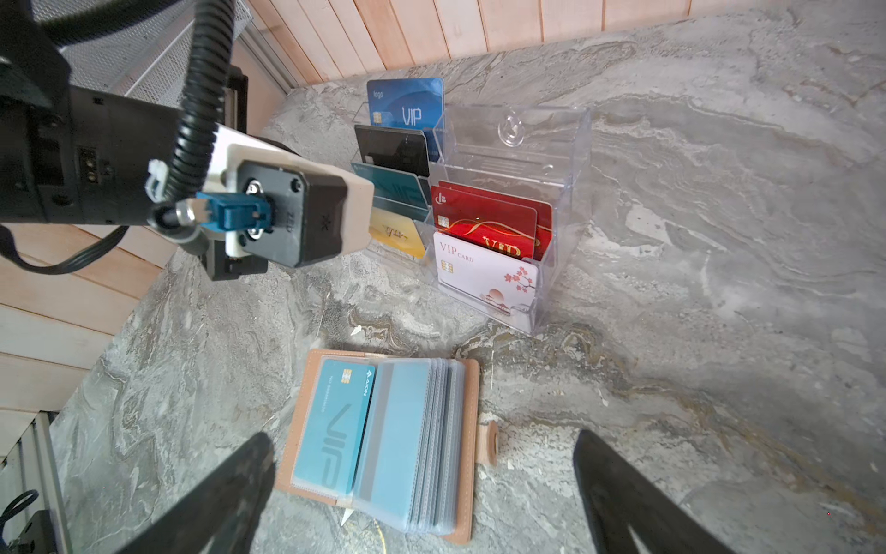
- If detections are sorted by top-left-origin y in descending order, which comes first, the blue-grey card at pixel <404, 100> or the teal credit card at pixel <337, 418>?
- The teal credit card.
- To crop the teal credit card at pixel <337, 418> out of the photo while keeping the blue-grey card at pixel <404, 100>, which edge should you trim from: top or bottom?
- Bottom.
